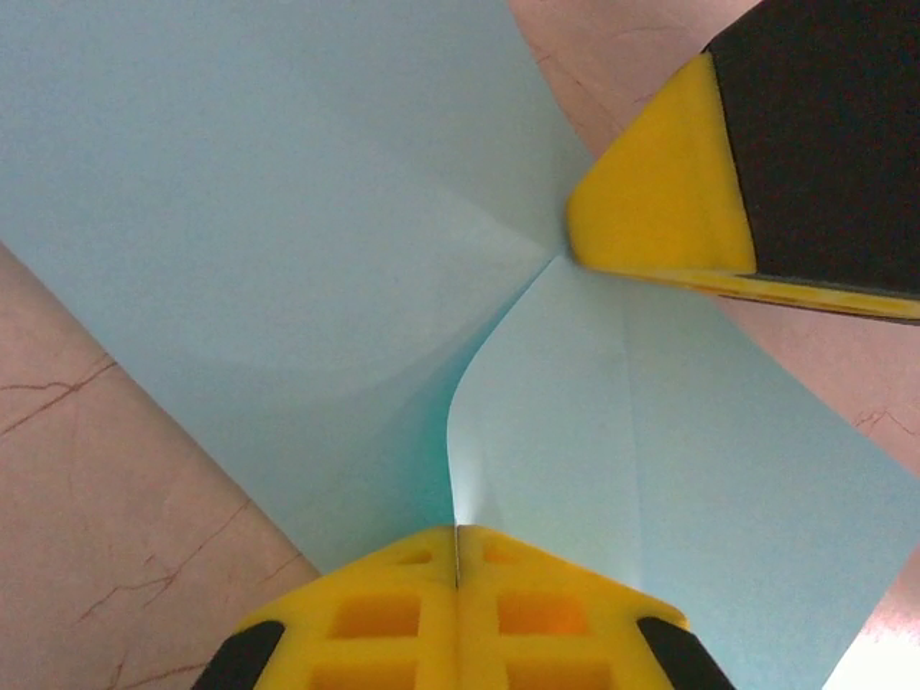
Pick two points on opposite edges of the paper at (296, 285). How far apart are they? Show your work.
True size ≈ 7.7 cm
Endpoints: (48, 285), (523, 285)
Size in the image = 523 - 48 = 475 px
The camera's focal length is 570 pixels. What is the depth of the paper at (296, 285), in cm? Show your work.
Depth = focal length * true size / size in the image = 570 * 7.7 / 475 = 9.2 cm
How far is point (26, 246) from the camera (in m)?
0.076
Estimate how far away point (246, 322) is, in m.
0.087
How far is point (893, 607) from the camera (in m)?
0.151
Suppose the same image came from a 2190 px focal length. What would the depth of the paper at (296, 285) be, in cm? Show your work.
Depth = focal length * true size / size in the image = 2190 * 7.7 / 475 = 35.5 cm
